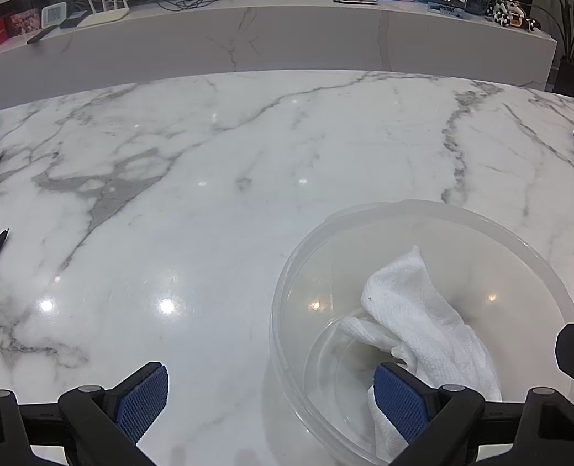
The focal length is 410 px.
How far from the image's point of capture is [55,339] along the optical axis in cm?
24.1

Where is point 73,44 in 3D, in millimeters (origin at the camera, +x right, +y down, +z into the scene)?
(-763, -706, 1243)

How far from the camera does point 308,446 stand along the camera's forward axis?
7.75 inches

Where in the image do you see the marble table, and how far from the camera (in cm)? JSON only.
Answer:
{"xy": [210, 169], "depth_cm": 37.3}

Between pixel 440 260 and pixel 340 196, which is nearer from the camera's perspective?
pixel 440 260

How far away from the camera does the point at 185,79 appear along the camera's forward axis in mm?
534

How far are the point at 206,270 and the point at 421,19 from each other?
4.411 ft

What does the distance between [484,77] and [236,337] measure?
1.540 m

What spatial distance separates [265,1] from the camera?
1.289 meters

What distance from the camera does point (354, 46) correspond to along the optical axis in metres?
1.327

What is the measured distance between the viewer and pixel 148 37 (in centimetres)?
126.6

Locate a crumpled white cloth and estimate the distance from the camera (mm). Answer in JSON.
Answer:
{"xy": [425, 323], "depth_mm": 209}

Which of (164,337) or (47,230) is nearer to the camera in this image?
(164,337)

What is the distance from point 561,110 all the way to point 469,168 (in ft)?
0.998

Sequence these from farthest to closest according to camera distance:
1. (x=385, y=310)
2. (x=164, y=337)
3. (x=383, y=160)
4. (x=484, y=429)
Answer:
(x=383, y=160), (x=164, y=337), (x=385, y=310), (x=484, y=429)

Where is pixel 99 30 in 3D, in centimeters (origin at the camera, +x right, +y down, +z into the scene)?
(-64.8, -73.3, 122.7)

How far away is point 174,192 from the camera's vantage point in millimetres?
350

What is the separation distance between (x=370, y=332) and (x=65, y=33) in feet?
5.004

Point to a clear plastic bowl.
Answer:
(425, 218)

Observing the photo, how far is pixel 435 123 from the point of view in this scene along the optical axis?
1.453 ft
